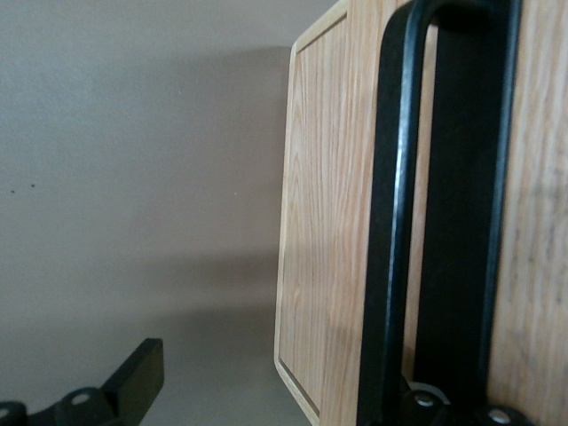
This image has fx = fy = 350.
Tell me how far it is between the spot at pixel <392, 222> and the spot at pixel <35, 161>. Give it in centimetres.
28.7 centimetres
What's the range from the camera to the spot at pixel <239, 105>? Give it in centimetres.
32.5 centimetres
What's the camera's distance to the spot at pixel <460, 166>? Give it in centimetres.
11.5 centimetres
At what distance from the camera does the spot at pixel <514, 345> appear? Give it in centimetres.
9.9 centimetres
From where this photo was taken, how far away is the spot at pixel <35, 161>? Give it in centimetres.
27.0 centimetres
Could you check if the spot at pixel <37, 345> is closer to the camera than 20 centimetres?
no
